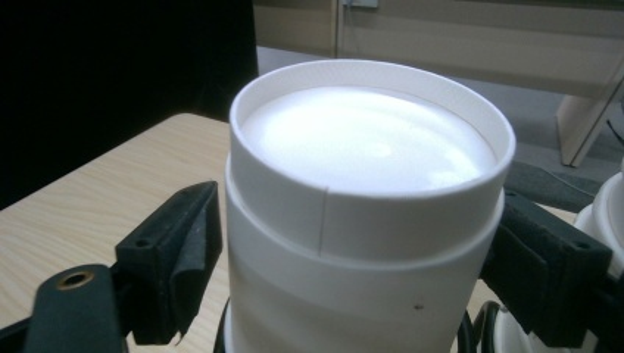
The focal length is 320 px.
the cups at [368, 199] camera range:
4.9 cm
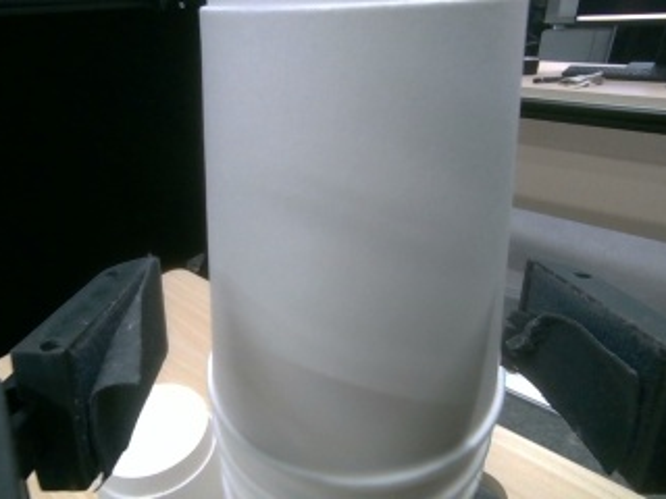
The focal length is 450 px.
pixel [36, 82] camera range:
84.9 cm
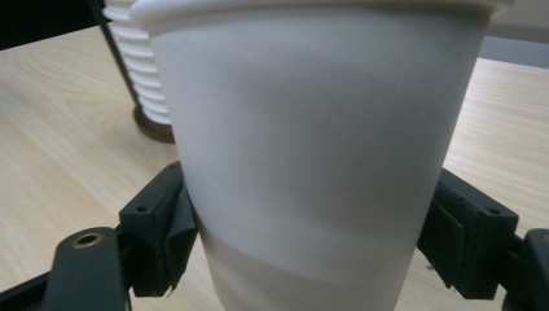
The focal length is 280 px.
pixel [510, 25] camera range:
94.4 cm
